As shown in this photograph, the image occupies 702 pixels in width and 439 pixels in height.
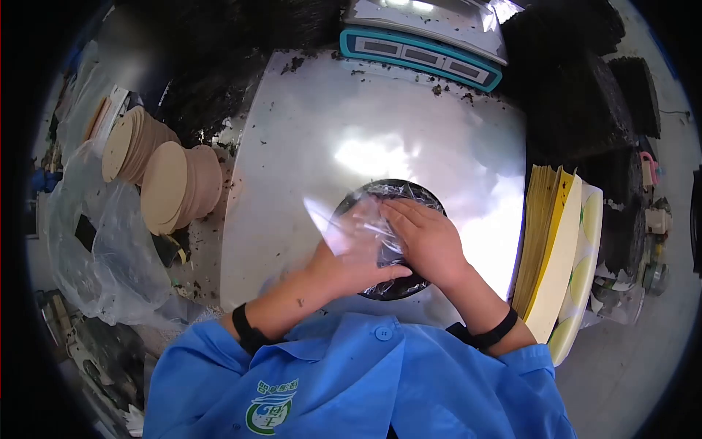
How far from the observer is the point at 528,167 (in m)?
0.38

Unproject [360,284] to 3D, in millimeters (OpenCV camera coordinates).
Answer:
(-7, 80, 273)

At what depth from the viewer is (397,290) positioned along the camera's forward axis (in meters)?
0.32

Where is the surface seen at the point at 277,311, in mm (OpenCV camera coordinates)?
(-105, 108, 235)

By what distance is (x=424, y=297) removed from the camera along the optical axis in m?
0.46

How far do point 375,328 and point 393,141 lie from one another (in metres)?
0.30

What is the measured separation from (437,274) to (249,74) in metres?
0.53

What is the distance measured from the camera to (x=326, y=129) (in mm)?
373

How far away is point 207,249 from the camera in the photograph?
380 millimetres

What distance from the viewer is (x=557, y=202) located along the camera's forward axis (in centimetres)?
32.3

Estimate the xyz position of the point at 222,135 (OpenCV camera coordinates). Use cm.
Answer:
(-30.3, -17.8, 37.8)

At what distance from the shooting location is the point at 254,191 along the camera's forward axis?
36.7 cm

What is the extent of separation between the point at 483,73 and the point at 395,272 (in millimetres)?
417

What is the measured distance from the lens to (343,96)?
371 mm

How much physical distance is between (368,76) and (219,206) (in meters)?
0.39

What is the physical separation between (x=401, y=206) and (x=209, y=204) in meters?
0.36

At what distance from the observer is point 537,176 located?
366 millimetres
